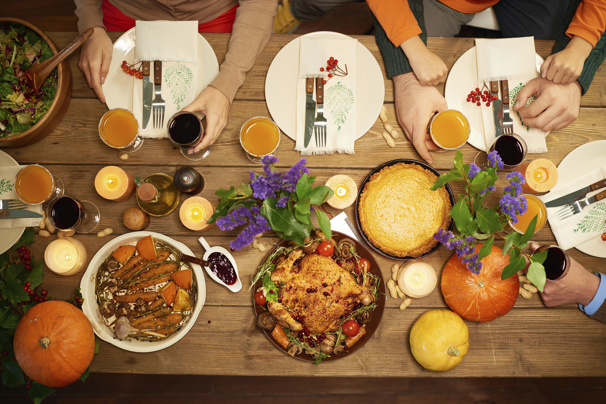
Operator: Tell me how far into the scene the dinner fork located at x=320, y=114 sits, measured from the camera.
Robot: Depth: 942 millimeters.
Operator: Tell me how far into the scene the pumpkin pie located at x=403, y=210 sits, measured from the camera.
Robot: Depth: 898 millimeters.
Operator: Tell me how far into the scene the dark round serving platter located at x=368, y=326 sits, measured from the camera.
Robot: Depth: 896 millimeters.
Operator: Tell me how far into the scene the white cloth napkin located at x=332, y=93 sits, measured from the camera.
Robot: Depth: 948 millimeters.
